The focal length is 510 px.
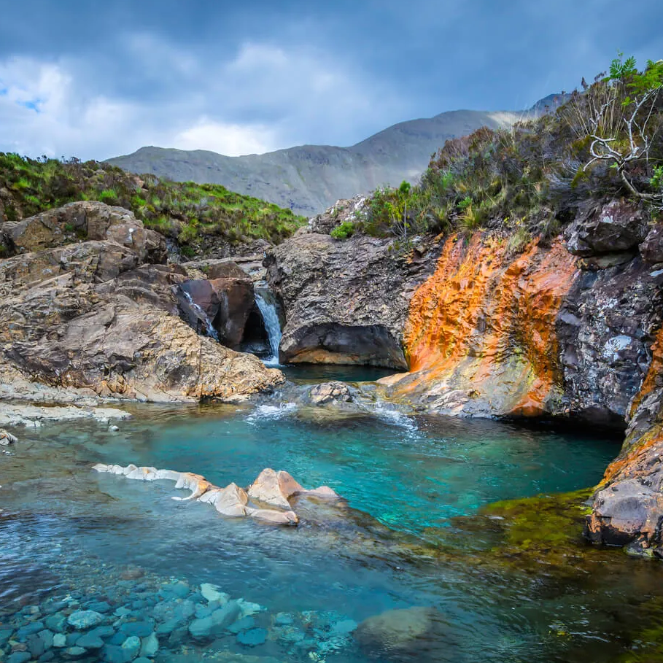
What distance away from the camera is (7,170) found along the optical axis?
19.0 metres

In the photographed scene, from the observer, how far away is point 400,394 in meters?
10.5

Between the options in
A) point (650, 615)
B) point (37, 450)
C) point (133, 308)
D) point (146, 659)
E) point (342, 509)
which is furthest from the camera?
point (133, 308)

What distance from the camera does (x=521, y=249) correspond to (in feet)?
34.1

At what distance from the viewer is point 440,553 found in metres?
4.29

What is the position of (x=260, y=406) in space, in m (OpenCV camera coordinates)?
(-1.44, 1.53, 10.28)

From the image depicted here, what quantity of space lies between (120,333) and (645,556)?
33.3ft

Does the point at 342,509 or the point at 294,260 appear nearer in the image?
the point at 342,509

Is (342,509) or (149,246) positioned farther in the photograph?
(149,246)

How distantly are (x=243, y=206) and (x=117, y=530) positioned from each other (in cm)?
3089

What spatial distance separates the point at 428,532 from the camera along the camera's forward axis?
15.7 ft

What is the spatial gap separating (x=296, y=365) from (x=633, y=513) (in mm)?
12021

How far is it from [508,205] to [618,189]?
3.38m

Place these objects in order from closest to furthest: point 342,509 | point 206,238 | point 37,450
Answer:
1. point 342,509
2. point 37,450
3. point 206,238

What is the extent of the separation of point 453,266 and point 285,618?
10.4 metres

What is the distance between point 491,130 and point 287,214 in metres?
22.2

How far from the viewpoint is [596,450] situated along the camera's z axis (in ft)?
25.3

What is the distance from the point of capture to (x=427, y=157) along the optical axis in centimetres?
6511

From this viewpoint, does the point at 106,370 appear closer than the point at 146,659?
No

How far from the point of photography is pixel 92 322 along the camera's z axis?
11.2m

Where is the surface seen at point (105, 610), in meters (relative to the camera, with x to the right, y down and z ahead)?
(-1.38, 1.71, 3.07)

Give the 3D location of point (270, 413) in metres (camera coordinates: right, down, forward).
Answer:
(-1.19, 1.58, 9.78)

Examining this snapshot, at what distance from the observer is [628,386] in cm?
773
